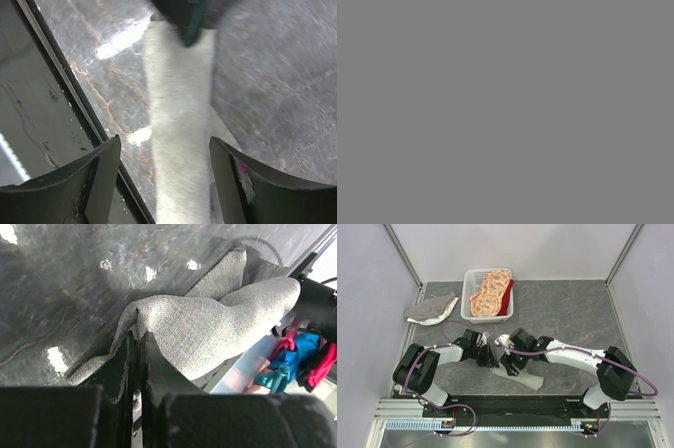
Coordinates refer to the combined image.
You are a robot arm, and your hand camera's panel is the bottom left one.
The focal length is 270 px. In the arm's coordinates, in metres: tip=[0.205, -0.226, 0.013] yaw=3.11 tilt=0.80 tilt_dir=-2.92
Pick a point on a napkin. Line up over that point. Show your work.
Napkin: at (214, 319)
Spot straight below the gripper: (126, 328)
Offset right in the picture ≈ 0.052 m
Offset up in the picture ≈ -0.010 m, after correcting for the viewing angle (in raw pixels, the point is above the landing spot)
Picture right, in the arm's axes = (cos(yaw), sin(yaw)) = (cos(3.11), sin(3.11)) = (-1.000, 0.032)
Picture up, in the arm's axes = (-sin(yaw), cos(yaw)) = (-0.032, -1.000)
Move = offset right × picture right + offset up × picture up = 0.052 × (-1.000, 0.032) + (-0.010) × (-0.032, -1.000) = (-0.052, 0.012) m
Target = tip + move = (0.205, -0.226) + (-0.052, 0.012) = (0.153, -0.214) m
Length of the move = √((-0.052)² + 0.012²) = 0.053 m
Lined up before moving (within 0.02 m)? 0.053 ≥ 0.02, so no
